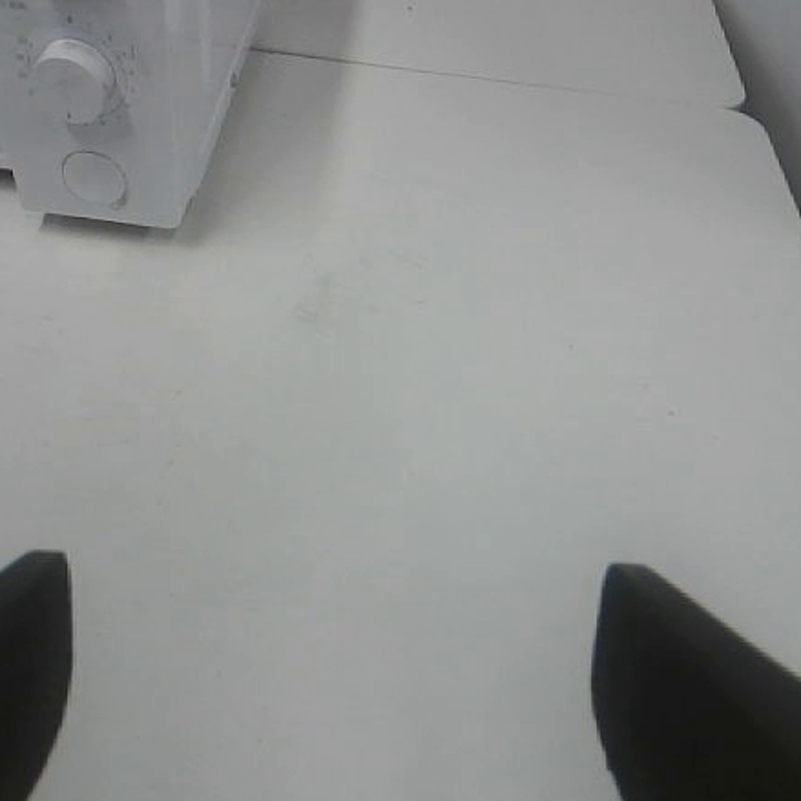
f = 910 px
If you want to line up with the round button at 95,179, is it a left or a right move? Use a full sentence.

To bring the tool in line with the round button at 95,179, nudge it left.

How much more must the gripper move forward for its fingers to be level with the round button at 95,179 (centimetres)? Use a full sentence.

In the pointing direction, the distance still to close between the jaws and the round button at 95,179 is 40.5 centimeters.

